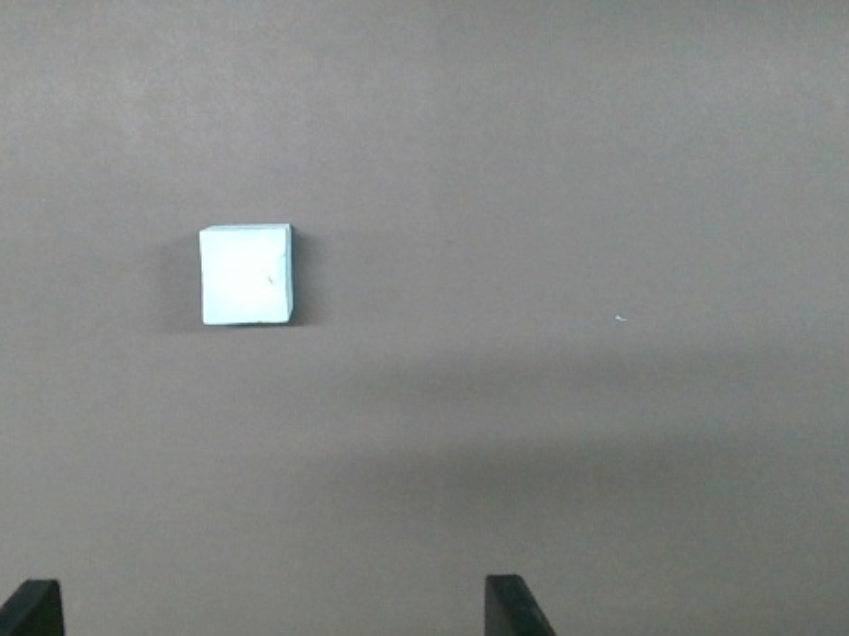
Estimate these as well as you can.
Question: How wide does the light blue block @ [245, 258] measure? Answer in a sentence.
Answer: The light blue block @ [245, 258] is roughly 6.1 centimetres across.

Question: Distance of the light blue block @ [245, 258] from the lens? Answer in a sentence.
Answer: The light blue block @ [245, 258] sits 49.9 centimetres from the camera.

